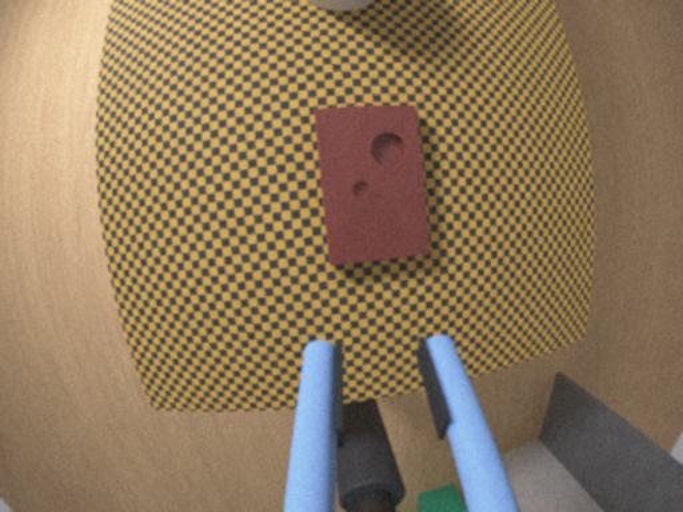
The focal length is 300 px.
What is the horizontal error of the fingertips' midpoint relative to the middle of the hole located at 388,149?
roughly 11.2 cm
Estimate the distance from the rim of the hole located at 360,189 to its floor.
roughly 0.4 cm
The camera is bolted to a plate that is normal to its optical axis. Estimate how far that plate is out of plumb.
roughly 79 degrees
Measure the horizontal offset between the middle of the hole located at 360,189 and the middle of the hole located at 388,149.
roughly 4.2 cm
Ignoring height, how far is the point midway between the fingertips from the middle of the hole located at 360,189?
roughly 7.3 cm
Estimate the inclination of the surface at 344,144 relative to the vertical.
roughly 90 degrees
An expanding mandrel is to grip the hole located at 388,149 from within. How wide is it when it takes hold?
roughly 3.1 cm
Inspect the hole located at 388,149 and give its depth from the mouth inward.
roughly 0.6 cm
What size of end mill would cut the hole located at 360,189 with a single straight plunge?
roughly 1.4 cm
